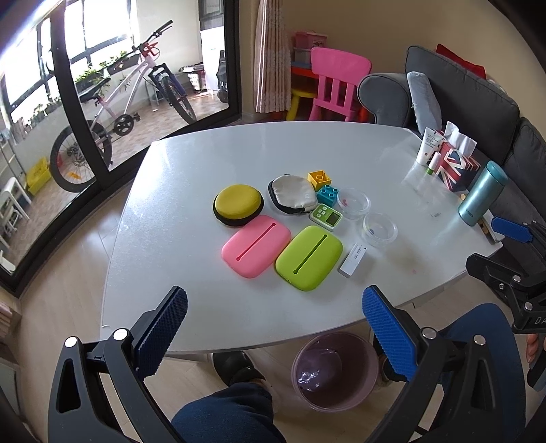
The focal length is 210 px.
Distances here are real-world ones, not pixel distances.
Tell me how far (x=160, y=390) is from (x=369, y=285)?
734mm

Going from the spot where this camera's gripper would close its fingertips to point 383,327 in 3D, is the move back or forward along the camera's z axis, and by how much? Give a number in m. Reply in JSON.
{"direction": "back", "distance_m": 0.049}

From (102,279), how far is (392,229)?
1.117 m

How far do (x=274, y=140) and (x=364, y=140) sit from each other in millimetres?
258

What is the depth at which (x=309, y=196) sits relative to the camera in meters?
0.346

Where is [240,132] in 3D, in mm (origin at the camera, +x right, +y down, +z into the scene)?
(-93, -265, 511)

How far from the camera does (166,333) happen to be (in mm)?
81

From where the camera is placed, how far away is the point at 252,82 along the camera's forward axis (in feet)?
4.006

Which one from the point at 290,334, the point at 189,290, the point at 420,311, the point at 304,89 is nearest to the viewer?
the point at 290,334

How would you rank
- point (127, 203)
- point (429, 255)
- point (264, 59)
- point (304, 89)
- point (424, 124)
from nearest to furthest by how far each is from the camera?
1. point (429, 255)
2. point (127, 203)
3. point (424, 124)
4. point (264, 59)
5. point (304, 89)

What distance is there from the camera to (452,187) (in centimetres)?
40.2

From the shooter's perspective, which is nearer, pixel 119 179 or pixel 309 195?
pixel 309 195

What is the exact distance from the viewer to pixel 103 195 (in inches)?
39.33

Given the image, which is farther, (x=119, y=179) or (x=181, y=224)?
(x=119, y=179)

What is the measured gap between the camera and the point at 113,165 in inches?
43.08

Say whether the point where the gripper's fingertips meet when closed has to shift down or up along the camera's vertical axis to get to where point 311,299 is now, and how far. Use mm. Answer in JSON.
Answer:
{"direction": "down", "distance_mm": 53}

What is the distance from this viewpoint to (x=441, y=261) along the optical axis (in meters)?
0.290

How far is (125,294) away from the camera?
0.246 metres

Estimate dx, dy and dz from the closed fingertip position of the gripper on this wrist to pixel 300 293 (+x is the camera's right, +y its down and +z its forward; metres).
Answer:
(0.033, 0.046, 0.134)

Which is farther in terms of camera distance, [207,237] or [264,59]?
[264,59]

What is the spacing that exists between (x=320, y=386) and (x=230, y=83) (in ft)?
5.880

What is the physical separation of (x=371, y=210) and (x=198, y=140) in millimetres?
451

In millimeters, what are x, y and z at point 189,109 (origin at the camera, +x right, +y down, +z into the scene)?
(-747, -1060, 1500)

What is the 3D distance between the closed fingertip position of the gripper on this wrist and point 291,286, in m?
0.146

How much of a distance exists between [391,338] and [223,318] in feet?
0.700

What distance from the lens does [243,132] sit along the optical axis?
51.1 centimetres

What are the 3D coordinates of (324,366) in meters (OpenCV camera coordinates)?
(0.153, 0.422, 0.541)
